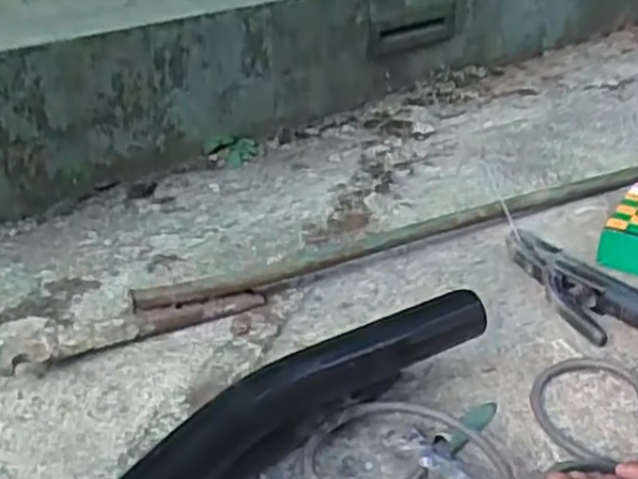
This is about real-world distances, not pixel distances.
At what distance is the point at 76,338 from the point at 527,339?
1.418 feet

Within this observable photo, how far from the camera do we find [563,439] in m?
0.621

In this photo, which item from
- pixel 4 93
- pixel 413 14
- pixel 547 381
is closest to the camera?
pixel 547 381

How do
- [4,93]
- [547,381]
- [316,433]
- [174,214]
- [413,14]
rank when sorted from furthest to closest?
1. [413,14]
2. [174,214]
3. [4,93]
4. [547,381]
5. [316,433]

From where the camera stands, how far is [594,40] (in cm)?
175.4

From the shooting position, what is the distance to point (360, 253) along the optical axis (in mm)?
840

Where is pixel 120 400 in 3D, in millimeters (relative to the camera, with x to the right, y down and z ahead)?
(-175, 142, 671)

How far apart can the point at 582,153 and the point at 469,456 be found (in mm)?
720

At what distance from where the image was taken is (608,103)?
1.390m

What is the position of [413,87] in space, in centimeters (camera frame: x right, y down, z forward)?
(17.4, -28.2, 140.2)

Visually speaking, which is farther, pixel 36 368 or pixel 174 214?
pixel 174 214

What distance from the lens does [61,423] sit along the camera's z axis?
64.4cm

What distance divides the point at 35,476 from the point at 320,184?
58.1cm

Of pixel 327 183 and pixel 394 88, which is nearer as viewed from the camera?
pixel 327 183

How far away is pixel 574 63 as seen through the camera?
1640mm

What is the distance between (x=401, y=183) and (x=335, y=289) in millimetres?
293

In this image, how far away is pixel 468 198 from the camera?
103.5 cm

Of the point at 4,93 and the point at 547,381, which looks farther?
the point at 4,93

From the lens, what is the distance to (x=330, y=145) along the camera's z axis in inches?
46.93

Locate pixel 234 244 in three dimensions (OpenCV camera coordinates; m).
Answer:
(-0.101, 0.006, 0.915)

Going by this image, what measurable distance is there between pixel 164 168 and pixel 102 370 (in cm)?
42.4

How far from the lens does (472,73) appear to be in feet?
4.865

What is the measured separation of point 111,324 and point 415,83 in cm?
86.1
